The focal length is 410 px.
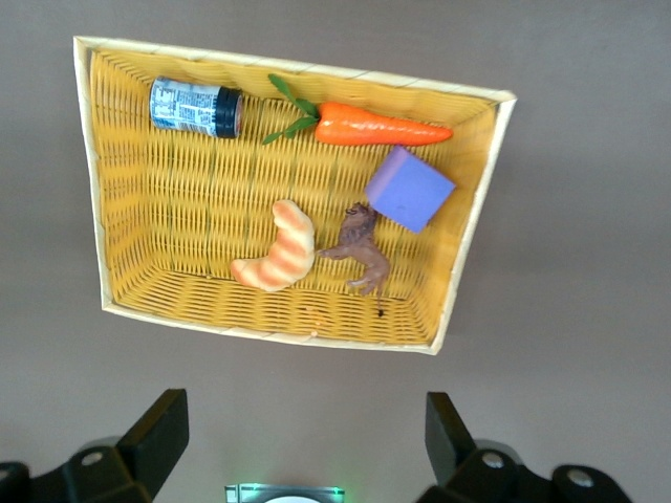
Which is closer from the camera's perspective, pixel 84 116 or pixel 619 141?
pixel 84 116

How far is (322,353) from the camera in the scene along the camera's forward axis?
543 millimetres

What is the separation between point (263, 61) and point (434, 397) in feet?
1.019

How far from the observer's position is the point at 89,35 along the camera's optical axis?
15.59 inches

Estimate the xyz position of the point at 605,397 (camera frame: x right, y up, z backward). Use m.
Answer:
(0.383, -0.207, -0.575)

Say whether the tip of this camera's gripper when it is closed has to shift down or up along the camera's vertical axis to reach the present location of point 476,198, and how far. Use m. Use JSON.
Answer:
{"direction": "up", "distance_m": 0.114}

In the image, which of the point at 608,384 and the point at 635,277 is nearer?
the point at 635,277

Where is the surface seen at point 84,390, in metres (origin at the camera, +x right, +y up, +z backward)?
(-0.355, -0.192, -0.563)

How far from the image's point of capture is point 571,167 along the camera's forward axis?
1.479ft

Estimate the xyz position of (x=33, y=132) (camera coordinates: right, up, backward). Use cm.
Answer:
(-32.7, 12.9, -43.0)

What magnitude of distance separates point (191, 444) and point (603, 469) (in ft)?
2.091

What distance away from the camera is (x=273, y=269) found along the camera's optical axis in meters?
0.460

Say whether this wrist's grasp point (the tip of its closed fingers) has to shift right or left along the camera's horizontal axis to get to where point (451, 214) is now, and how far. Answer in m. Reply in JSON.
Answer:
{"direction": "right", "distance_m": 0.132}

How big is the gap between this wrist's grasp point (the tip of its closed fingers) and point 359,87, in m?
0.290

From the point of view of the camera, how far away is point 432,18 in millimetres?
394

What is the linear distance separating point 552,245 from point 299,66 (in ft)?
1.170

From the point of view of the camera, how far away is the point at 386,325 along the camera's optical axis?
480 millimetres

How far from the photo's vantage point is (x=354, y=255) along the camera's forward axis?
45.6 centimetres

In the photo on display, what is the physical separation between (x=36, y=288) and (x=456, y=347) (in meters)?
0.543

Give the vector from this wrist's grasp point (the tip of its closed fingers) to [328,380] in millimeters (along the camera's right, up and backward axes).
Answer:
(-2, -117, -398)

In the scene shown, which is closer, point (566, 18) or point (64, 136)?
point (566, 18)

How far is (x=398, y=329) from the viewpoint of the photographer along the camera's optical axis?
47.8cm

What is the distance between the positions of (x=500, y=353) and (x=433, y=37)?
399mm

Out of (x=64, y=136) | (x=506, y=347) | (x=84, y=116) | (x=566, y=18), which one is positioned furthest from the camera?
(x=506, y=347)

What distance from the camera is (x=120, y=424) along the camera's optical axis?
58.8cm

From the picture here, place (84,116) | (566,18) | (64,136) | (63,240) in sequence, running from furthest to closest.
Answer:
(63,240) > (64,136) > (566,18) > (84,116)

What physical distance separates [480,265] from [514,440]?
303 mm
